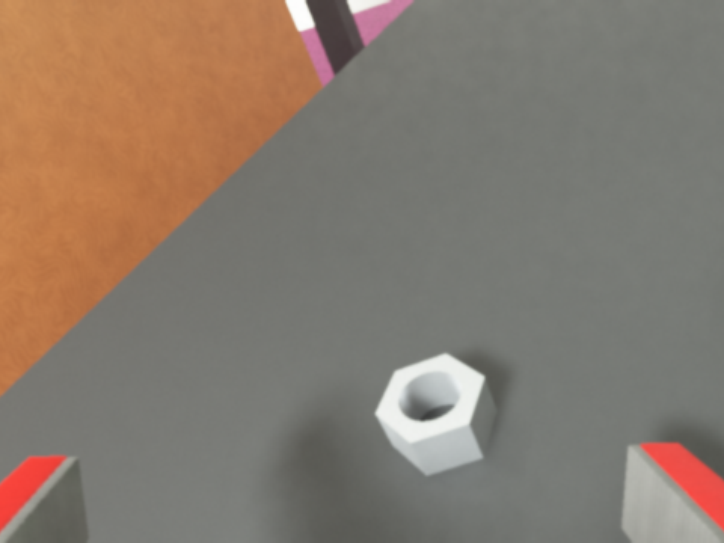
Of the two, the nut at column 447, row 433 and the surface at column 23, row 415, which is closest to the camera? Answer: the nut at column 447, row 433
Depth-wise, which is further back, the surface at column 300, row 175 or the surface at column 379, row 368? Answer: the surface at column 300, row 175
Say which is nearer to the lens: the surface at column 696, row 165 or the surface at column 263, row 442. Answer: the surface at column 263, row 442
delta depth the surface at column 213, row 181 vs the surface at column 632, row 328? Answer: 60.3 centimeters
